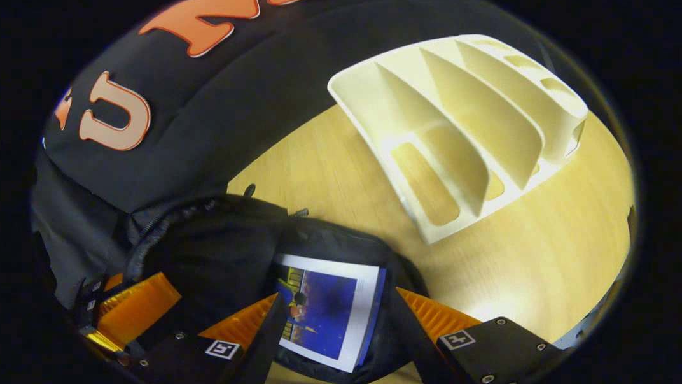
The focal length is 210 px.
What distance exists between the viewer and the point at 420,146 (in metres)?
0.327

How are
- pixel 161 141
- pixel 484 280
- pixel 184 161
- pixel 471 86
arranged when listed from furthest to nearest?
pixel 184 161 → pixel 161 141 → pixel 471 86 → pixel 484 280

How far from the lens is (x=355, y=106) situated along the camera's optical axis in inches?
10.78

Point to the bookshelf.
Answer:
[460, 123]

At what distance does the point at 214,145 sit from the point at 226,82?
8.96 inches

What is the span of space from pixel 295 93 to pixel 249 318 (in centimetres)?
53.5

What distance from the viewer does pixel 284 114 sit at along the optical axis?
51.7 centimetres

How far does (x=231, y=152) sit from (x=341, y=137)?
34.9cm

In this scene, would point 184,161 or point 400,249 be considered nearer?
point 400,249

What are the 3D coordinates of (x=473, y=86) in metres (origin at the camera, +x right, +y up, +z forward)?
(0.240, 0.222, 0.267)

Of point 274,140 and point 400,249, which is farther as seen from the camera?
point 274,140

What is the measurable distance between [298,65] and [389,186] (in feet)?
1.248

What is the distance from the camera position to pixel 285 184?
48.3 centimetres

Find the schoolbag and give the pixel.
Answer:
(219, 251)

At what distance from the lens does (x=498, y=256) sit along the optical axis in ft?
0.627

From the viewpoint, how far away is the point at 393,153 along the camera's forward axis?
0.348 meters

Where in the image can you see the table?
(524, 257)

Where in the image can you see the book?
(327, 311)

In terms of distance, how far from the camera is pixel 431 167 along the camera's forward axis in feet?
0.990

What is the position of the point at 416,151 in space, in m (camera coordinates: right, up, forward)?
(0.128, 0.080, 0.328)

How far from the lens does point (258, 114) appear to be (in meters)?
0.484
